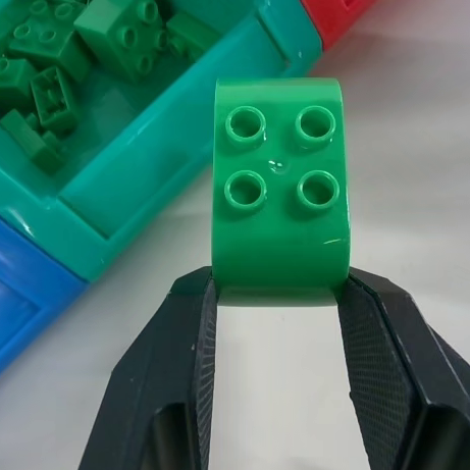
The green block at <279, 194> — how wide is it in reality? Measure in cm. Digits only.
2.9
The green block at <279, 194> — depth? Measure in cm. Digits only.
8.8
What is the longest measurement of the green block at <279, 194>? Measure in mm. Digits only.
52
